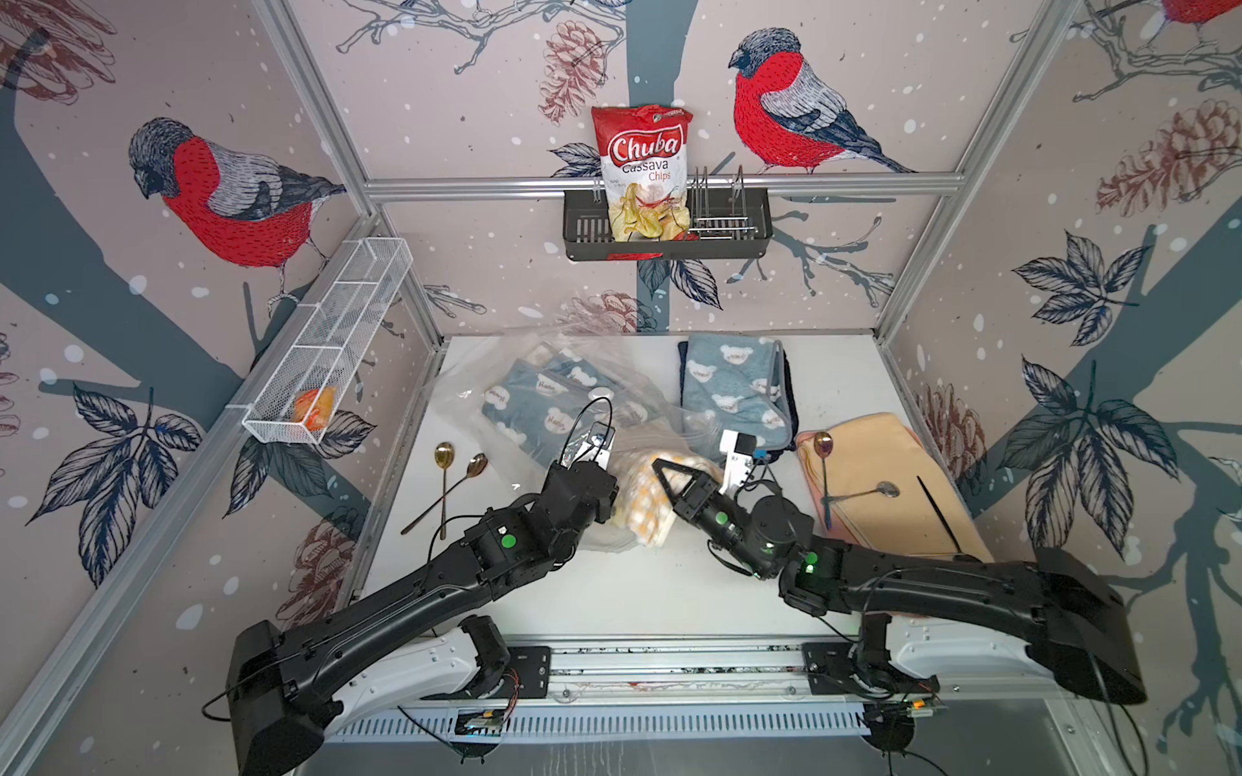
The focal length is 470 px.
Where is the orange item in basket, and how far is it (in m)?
(315, 407), 0.676 m
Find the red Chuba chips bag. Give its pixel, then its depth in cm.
(642, 146), 83.1 cm
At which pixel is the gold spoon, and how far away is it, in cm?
(444, 453), 99.5 cm
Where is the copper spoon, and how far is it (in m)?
(477, 463), 0.981 m
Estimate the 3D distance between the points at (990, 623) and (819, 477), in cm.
50.4
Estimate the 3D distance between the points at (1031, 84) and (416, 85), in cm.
105.5
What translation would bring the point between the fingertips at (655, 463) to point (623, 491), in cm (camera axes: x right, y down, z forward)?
-4.6, 4.2, 0.1
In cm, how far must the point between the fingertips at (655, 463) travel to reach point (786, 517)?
21.0
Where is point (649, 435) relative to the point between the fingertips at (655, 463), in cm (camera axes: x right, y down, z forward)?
-0.2, -0.6, 26.1
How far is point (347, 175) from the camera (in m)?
0.91
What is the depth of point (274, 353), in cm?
71.1
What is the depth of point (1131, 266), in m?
0.65
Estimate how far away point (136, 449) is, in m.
0.54
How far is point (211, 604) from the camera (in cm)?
62.7
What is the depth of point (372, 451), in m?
1.02
